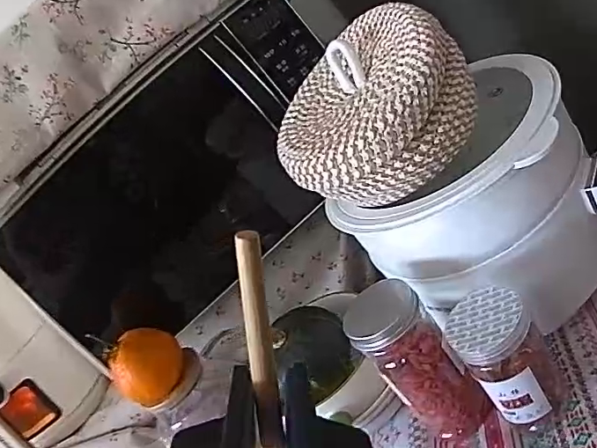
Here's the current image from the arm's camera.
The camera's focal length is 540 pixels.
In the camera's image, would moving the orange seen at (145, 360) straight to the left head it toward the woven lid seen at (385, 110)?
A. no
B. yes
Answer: A
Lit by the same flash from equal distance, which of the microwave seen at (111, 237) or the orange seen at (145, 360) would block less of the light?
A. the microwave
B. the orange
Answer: B
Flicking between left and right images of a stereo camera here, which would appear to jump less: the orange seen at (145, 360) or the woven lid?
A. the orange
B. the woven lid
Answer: A
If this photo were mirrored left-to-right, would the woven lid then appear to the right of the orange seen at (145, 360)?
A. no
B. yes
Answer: A
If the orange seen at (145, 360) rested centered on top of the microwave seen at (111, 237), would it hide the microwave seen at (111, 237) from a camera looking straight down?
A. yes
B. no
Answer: B
